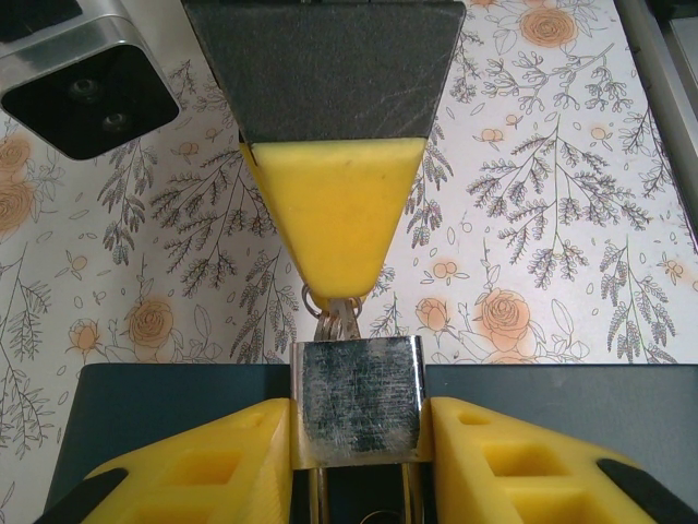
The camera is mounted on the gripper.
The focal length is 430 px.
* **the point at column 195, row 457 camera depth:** 7.1 centimetres.
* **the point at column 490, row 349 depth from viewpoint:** 22.6 centimetres.
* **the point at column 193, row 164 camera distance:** 28.3 centimetres.
